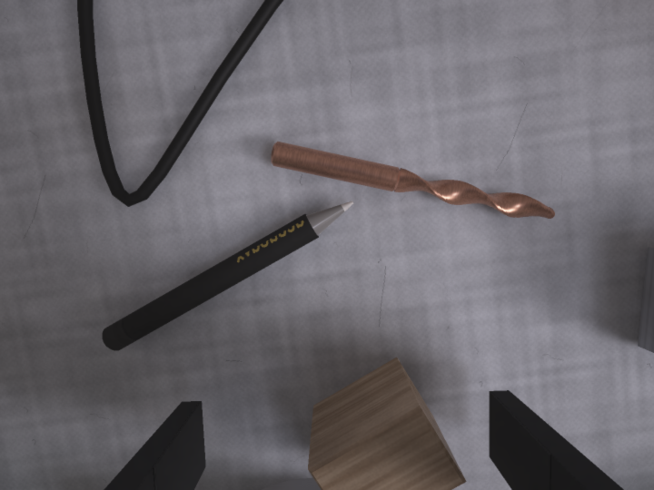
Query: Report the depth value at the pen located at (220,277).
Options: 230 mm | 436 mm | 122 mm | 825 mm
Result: 122 mm
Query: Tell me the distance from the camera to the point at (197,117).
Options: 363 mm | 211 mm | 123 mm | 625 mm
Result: 123 mm
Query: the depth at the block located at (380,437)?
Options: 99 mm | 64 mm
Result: 99 mm
